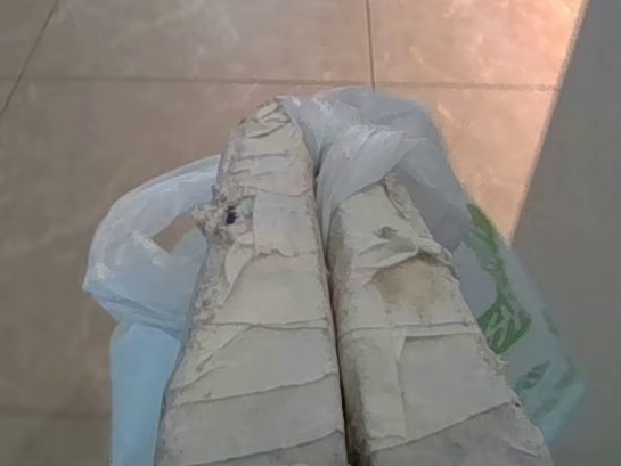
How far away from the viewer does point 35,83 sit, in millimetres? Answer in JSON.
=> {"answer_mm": 1227}
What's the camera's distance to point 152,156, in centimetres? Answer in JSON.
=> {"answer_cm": 111.6}
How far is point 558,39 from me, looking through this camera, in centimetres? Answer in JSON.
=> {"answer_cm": 133.0}
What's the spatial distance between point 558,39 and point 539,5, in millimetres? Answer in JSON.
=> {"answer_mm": 118}
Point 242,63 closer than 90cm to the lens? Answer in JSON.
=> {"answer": false}
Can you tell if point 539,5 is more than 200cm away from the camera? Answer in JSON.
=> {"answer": false}
